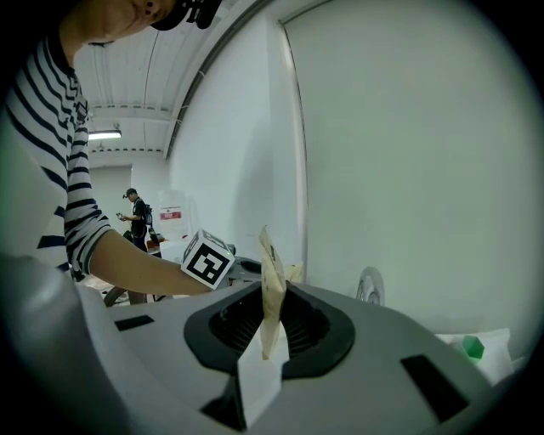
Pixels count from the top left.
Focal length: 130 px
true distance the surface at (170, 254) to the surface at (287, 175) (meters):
1.147
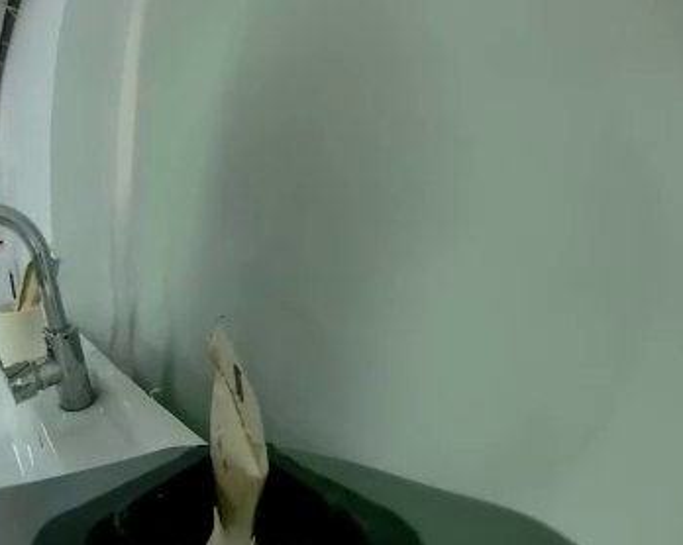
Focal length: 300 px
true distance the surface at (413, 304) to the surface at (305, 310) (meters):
0.114
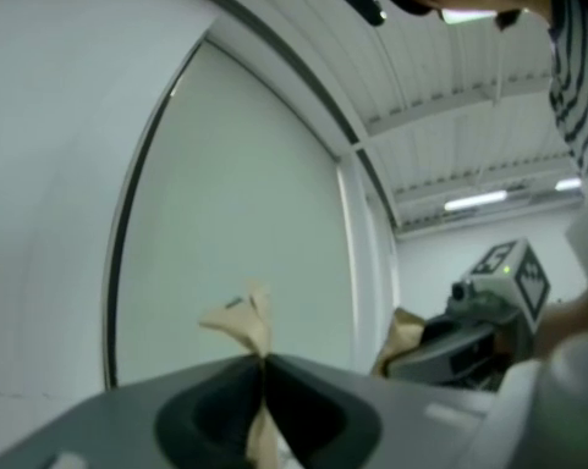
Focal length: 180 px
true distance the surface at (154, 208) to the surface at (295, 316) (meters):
0.647
